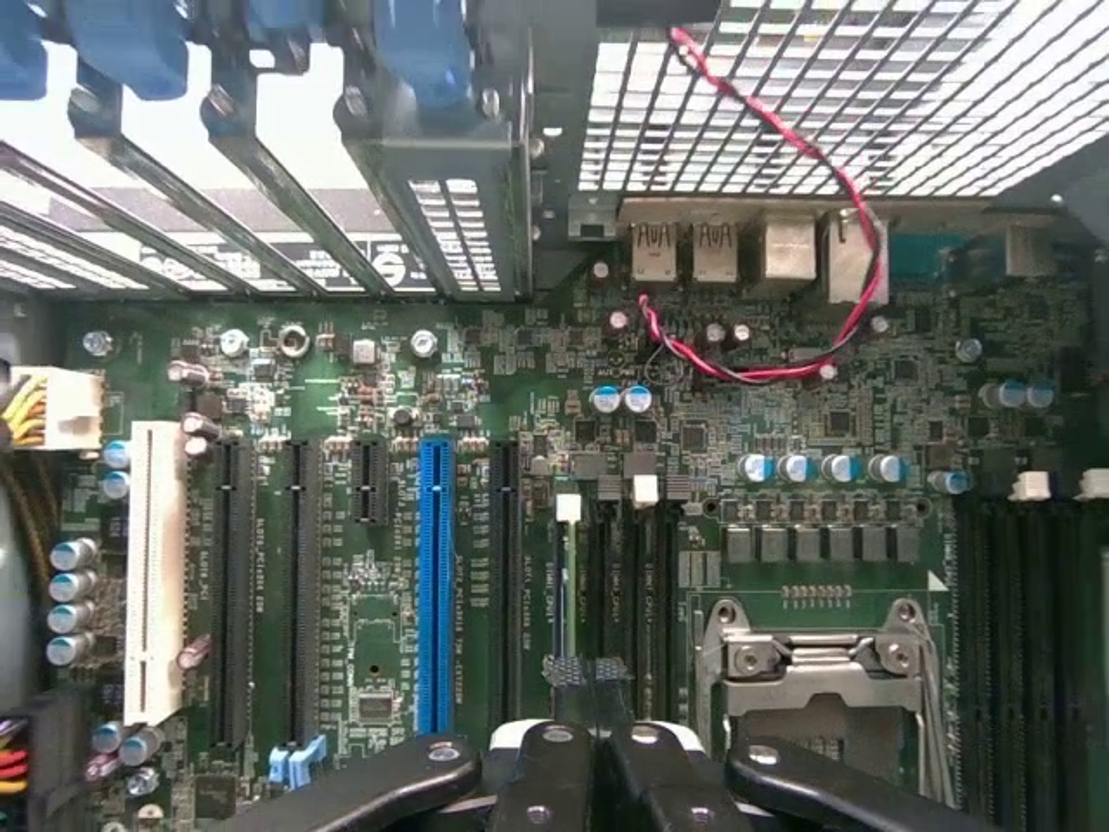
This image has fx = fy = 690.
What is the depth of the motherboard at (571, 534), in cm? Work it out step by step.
True size ~ 31.7 cm
Edges: (66, 536), (1093, 532)
Size in pixels = sqrt((1093 - 66)**2 + (536 - 532)**2) = 1027 px
Depth = focal length * true size / size in pixels = 690 * 31.7 / 1027 = 21.3 cm
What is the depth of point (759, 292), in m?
0.204
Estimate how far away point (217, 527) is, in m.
0.199
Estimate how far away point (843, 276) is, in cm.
18.5
